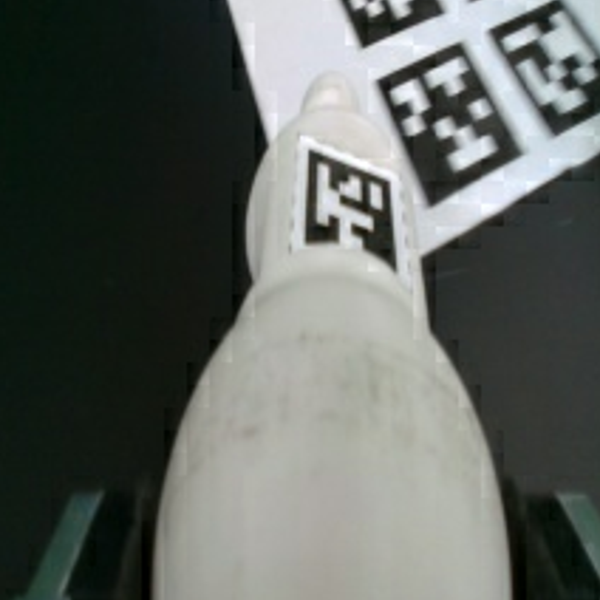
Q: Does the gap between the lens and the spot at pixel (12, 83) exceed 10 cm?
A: Yes.
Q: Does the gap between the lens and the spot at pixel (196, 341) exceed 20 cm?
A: No.
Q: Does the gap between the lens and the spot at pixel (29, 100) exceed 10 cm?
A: Yes.
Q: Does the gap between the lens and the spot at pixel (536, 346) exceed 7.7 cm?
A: Yes.
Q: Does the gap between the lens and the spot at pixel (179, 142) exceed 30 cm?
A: No.
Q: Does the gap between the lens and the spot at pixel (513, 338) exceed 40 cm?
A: No.
